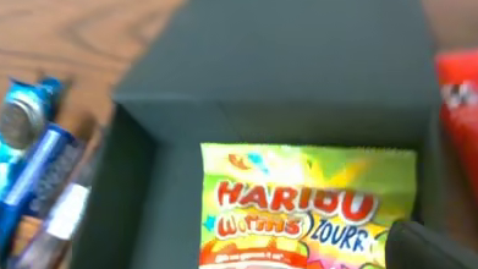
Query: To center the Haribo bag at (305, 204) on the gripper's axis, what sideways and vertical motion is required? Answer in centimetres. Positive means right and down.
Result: (7.6, 9.3)
